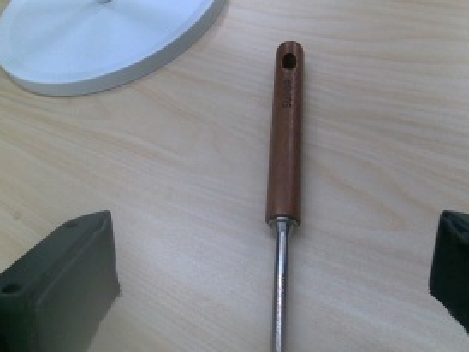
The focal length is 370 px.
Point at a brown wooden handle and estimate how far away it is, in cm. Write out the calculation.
Position in the image: (286, 140)
Edges: (272, 131), (300, 132)
Size in the image = √((300 − 272)² + (132 − 131)²) = 28 px
Physical size ≈ 1.5 cm
Distance from the camera = focal length × physical size / size in the image = 370 × 1.5 / 28 = 19.8 cm
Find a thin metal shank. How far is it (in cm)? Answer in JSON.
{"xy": [283, 224], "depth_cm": 17.6}
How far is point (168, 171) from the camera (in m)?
0.222
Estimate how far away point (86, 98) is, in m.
0.271
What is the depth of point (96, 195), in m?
0.224
